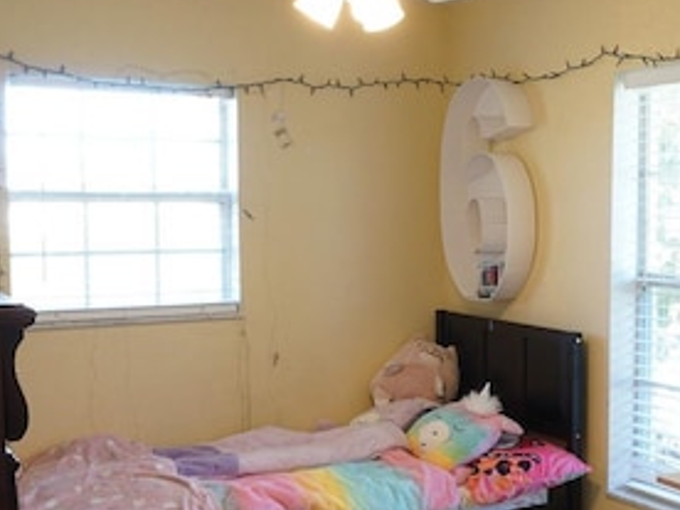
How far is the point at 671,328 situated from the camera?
376 centimetres

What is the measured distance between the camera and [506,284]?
4335 millimetres

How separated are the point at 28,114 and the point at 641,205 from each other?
2363mm

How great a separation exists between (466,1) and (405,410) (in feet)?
6.01

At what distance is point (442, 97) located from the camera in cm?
492

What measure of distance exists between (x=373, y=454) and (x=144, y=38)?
1.88m

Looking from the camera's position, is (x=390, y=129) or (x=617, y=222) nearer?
(x=617, y=222)

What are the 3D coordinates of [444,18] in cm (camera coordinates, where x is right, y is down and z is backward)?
(49, -109, -489)

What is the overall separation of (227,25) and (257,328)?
4.17ft

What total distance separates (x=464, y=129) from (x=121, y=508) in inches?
86.6

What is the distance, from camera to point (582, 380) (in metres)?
3.97

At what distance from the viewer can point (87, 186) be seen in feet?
14.2

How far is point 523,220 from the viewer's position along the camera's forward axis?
422 centimetres

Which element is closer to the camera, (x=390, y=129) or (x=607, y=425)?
(x=607, y=425)

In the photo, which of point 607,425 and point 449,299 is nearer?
point 607,425

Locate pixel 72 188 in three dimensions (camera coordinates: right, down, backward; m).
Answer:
(-1.03, -0.26, -4.31)

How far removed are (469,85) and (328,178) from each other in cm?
74

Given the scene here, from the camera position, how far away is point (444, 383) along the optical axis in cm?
456

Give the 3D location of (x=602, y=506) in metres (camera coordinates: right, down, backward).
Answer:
(1.02, 0.98, -3.99)

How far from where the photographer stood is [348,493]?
3619 mm

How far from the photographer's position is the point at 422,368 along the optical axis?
4.57 m
